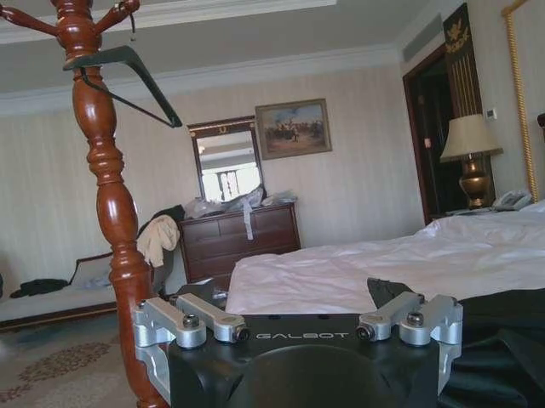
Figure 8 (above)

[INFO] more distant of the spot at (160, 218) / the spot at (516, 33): the spot at (160, 218)
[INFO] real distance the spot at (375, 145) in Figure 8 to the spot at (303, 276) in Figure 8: 3.03 m
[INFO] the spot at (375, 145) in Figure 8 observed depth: 3.94 m
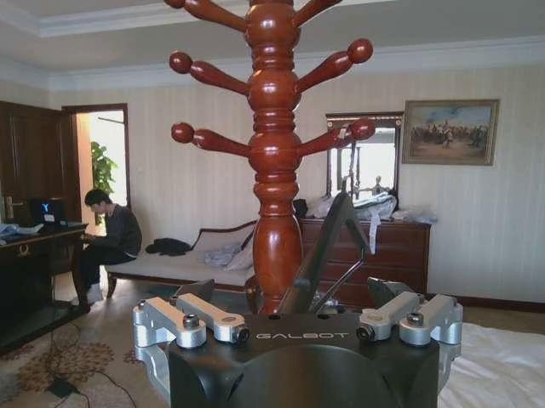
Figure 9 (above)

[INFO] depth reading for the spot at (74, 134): 4.33 m
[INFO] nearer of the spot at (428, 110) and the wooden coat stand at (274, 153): the wooden coat stand at (274, 153)
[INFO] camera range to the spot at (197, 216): 3.97 m
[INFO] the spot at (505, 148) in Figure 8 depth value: 2.58 m
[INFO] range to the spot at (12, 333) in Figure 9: 2.55 m
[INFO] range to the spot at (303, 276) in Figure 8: 1.29 m
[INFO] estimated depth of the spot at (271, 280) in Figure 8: 1.30 m
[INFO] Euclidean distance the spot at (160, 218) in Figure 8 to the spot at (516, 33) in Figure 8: 3.12 m
